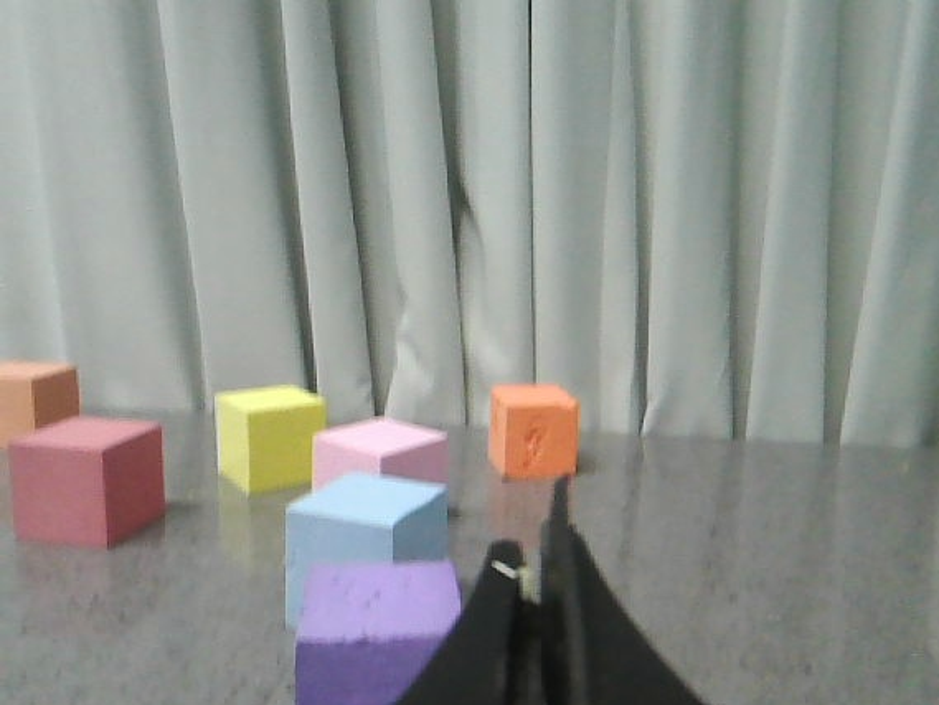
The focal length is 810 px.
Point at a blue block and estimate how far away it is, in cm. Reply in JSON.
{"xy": [365, 519], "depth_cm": 37.8}
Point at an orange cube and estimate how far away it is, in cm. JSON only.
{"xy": [533, 441], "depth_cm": 63.5}
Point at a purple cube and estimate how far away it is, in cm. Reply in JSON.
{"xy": [375, 619], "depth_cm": 28.8}
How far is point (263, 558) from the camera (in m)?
0.478
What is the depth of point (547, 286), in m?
0.769
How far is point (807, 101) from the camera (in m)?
0.716
